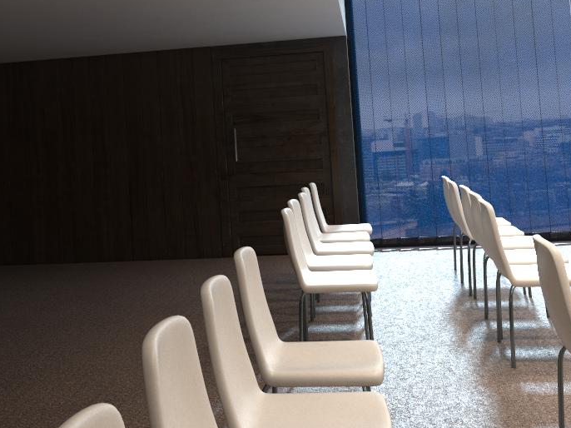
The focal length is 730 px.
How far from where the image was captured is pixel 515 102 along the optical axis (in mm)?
8268

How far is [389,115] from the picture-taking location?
27.7ft

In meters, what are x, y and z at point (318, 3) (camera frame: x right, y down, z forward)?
(0.29, -1.78, 6.05)

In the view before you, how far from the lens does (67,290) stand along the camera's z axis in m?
7.14

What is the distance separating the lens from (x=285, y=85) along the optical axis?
832 centimetres

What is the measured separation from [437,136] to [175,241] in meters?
3.26

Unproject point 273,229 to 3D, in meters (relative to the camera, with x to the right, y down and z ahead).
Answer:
(-0.14, 0.17, 8.51)

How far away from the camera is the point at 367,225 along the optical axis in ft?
23.0

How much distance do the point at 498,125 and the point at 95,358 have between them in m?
5.38

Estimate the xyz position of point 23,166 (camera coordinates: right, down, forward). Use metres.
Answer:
(-3.17, -0.56, 8.73)

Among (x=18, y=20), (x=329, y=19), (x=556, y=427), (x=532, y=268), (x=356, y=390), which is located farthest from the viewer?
(x=329, y=19)

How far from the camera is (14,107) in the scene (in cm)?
866

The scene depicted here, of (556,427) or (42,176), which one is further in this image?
(42,176)

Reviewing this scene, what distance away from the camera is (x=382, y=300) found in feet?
19.8

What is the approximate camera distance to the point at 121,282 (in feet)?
24.2

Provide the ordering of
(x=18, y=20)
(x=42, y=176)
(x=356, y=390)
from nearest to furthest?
1. (x=356, y=390)
2. (x=18, y=20)
3. (x=42, y=176)

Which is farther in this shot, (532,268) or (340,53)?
(340,53)

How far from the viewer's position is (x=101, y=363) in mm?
4713

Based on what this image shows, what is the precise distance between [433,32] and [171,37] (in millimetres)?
3036

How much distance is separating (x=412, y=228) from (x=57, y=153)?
4.29m

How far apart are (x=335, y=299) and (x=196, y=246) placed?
2.85 m

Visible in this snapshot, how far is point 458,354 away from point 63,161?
18.7ft
